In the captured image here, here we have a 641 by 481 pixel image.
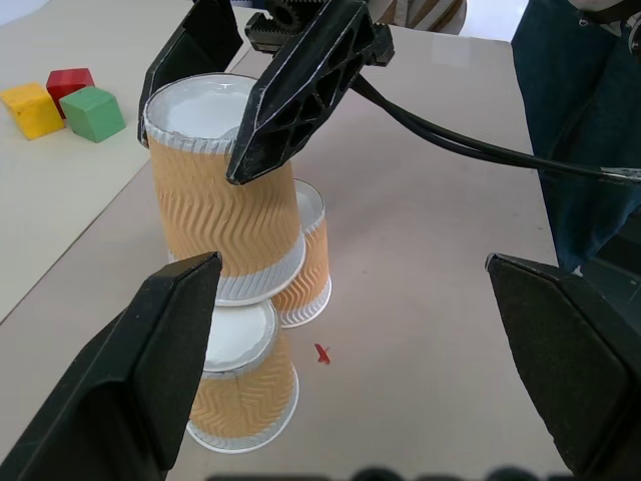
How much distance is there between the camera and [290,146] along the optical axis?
0.461 feet

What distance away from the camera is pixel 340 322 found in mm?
285

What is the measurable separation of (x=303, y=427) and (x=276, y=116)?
185 mm

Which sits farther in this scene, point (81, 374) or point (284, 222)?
point (284, 222)

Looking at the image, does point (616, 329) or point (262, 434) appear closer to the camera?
point (616, 329)

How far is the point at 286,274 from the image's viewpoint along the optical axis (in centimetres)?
18.9

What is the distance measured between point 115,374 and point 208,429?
0.168 meters

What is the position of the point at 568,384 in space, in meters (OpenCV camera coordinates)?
(0.045, 0.026, 0.071)

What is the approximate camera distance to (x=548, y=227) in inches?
14.21

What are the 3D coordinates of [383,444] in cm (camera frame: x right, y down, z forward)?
(3.6, 11.8, 22.9)

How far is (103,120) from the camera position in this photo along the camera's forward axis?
419 millimetres

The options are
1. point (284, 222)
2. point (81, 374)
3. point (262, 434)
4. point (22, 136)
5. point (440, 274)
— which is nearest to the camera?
point (81, 374)

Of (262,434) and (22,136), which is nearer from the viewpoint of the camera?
(262,434)

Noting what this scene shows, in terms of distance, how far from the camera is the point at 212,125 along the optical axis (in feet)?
0.471

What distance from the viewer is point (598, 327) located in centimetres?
6.5

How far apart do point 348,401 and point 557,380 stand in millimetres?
188

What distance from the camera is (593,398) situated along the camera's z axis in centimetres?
6.5

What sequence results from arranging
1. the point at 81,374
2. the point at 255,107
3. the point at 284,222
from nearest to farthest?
the point at 81,374 < the point at 255,107 < the point at 284,222

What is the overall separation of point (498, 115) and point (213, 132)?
1.514ft

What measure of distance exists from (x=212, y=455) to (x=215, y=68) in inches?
8.14

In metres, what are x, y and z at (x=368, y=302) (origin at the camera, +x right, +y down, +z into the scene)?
(0.036, 0.045, 0.298)

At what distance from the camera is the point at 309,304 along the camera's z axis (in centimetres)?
27.6

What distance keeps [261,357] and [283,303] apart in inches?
3.50
